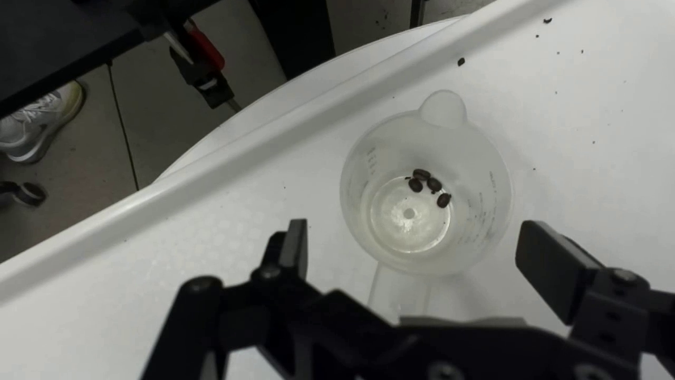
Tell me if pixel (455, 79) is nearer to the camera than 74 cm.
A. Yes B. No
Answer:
A
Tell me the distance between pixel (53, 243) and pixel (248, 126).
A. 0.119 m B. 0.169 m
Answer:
B
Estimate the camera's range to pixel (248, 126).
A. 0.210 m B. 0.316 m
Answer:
B
